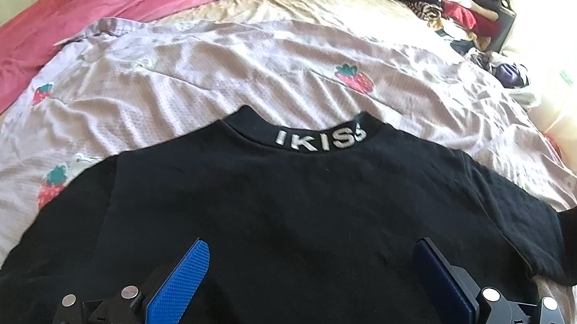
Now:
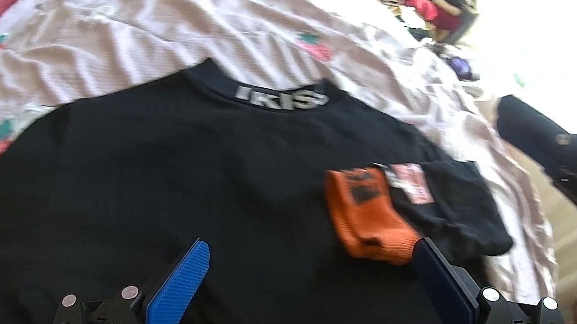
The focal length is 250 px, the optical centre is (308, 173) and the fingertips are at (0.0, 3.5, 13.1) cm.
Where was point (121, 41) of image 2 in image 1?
[161, 93]
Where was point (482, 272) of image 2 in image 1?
[530, 293]
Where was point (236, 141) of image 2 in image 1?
[274, 187]
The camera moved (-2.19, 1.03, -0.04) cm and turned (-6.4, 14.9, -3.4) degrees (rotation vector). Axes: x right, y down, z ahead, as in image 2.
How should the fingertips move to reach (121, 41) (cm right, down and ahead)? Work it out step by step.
Match in image 1: (161, 93)
Lens distortion: too large to triangulate
Depth ~ 18.0 cm
Right of the camera ~ -19.8 cm
Down from the camera ~ -13.9 cm
Offset = (right, down, depth) - fingertips = (-19.8, -13.9, 18.0) - (0.0, 3.5, 13.1) = (-19.8, -17.4, 4.9) cm
Between the fingers? no
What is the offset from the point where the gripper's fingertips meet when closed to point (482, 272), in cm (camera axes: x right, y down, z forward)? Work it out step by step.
Match in image 1: (530, 293)
Lens distortion: too large to triangulate
Depth ~ 21.3 cm
Right of the camera ~ 19.5 cm
Down from the camera ~ 11.2 cm
Offset = (right, down, depth) - fingertips = (19.5, 11.2, 21.3) - (0.0, 3.5, 13.1) = (19.5, 7.7, 8.2) cm
Between the fingers? no
